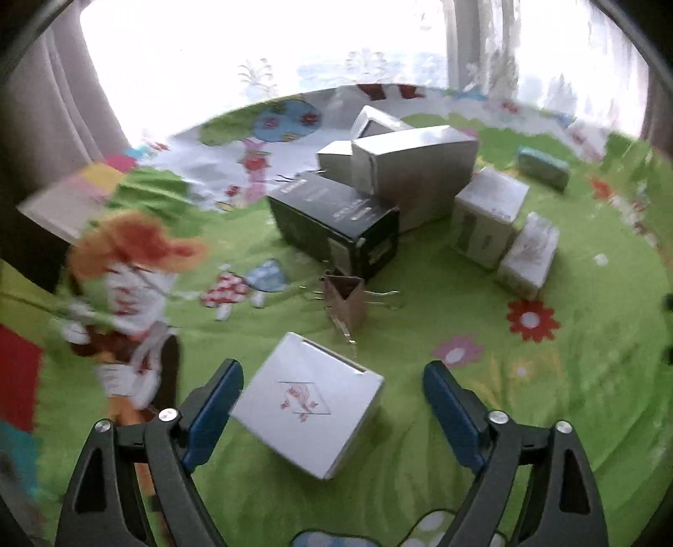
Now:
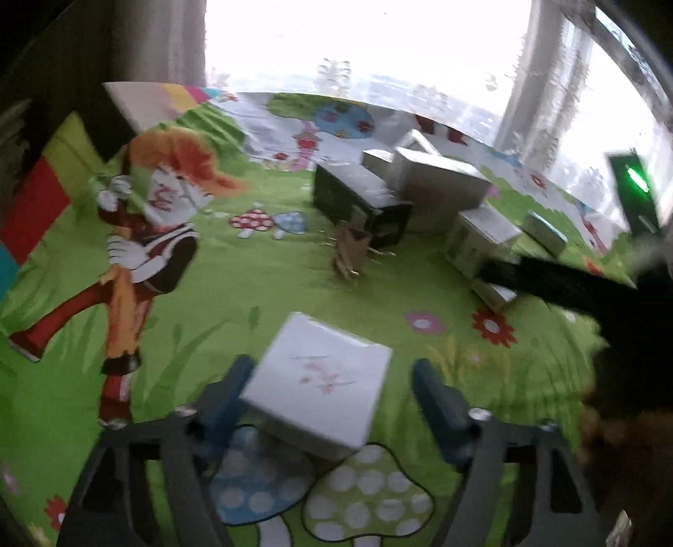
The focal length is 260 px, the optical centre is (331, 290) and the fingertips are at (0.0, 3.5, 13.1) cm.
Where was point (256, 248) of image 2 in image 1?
[240, 327]
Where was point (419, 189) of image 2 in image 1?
[396, 184]
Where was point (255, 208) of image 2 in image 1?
[223, 272]
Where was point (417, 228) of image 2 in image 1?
[411, 225]
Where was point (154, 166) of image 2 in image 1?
[103, 272]
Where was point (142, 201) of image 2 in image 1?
[108, 316]
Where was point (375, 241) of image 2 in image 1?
[369, 271]
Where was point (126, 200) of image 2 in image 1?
[92, 324]
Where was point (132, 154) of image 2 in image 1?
[76, 272]
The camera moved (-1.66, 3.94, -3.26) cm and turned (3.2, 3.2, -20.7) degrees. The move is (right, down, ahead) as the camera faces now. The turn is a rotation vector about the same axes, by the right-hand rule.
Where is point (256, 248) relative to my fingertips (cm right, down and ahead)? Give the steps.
In image 1: (240, 327)
Lens distortion: small
With the camera's turn undone = (240, 327) rotated by (-3.2, -3.2, 20.7) degrees = (213, 304)
Disparity in y = 304 − 248 = 56 px
Pixels from centre = 304 − 290 = 14 px
Depth = (focal length × move down − pixels from centre × move ahead) ÷ disparity = (260 × 3.94 − 14 × (-3.26)) ÷ 56 = (1024.4 − (-45.64)) ÷ 56 = 1070.04 ÷ 56 = 19.1 cm
Right of the camera ≈ -5.7 cm
Down from the camera ≈ -3.2 cm
Offset = (right, down, depth) − fingertips = (-5.7, -3.2, 19.1) − (0.0, 3.5, 13.1) = (-5.7, -6.7, 6.0) cm
Between the fingers? no
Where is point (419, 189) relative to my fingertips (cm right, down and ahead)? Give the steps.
In image 1: (396, 184)
Lens distortion: too large to triangulate
Depth ≈ 18.5 cm
Right of the camera ≈ 6.9 cm
Down from the camera ≈ -7.9 cm
Offset = (right, down, depth) − fingertips = (6.9, -7.9, 18.5) − (0.0, 3.5, 13.1) = (6.9, -11.4, 5.4) cm
Between the fingers? no
